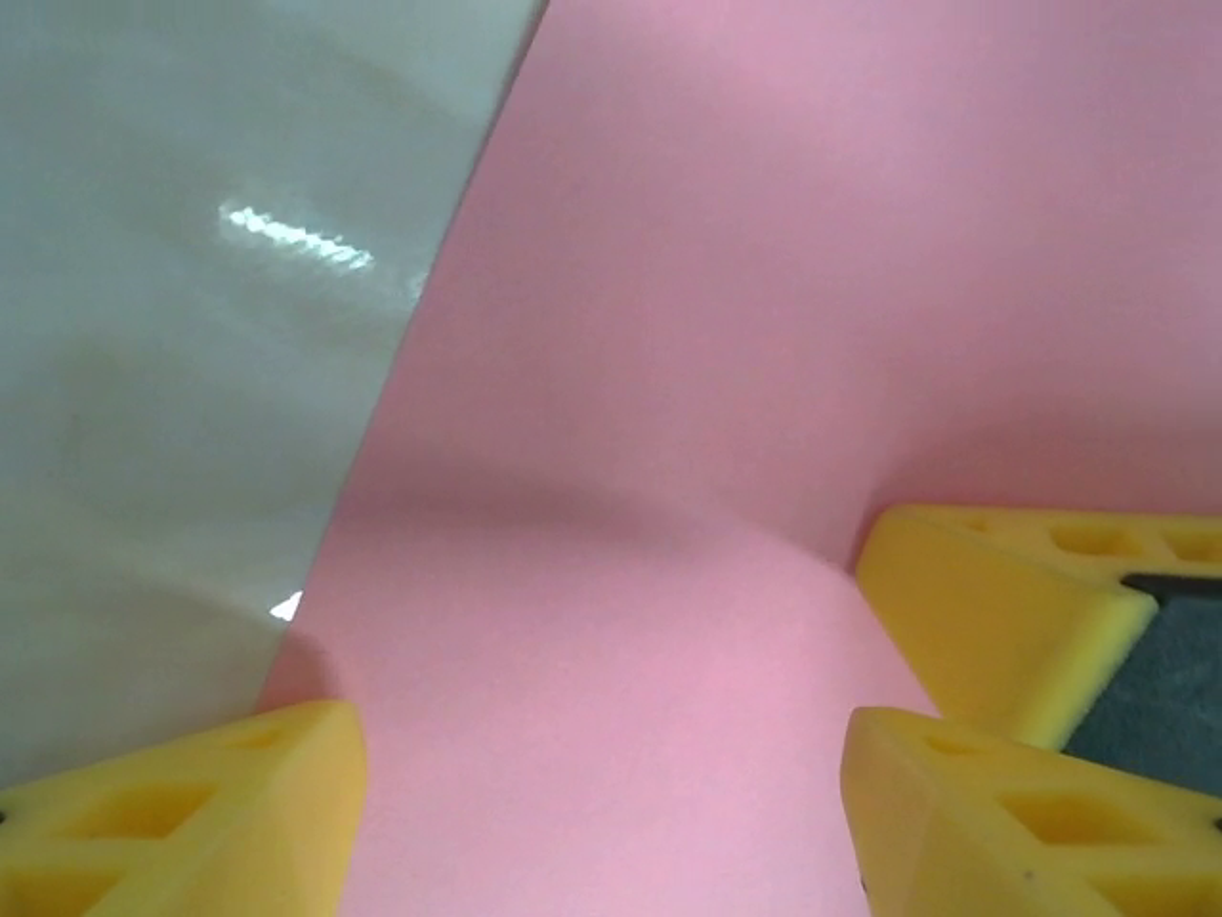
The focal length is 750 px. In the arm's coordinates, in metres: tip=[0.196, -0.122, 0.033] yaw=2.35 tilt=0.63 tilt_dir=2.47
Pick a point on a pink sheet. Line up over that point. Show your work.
Pink sheet: at (795, 266)
Going straight down, the gripper lands at: (529, 665)
Error right in the image ≈ 0.040 m
Error up in the image ≈ 0.053 m
Image right, in the arm's axes = (cos(yaw), sin(yaw)) = (cos(2.35), sin(2.35)) = (-0.703, 0.711)
Image up, in the arm's axes = (-sin(yaw), cos(yaw)) = (-0.711, -0.703)
Move = error right × image right + error up × image up = 0.040 × (-0.703, 0.711) + 0.053 × (-0.711, -0.703) = (-0.066, -0.009) m
Goal = tip + move = (0.196, -0.122) + (-0.066, -0.009) = (0.130, -0.131) m
Length of the move = √((-0.066)² + (-0.009)²) = 0.067 m
Lined up before the move (within 0.02 m)? 0.067 ≥ 0.02, so no
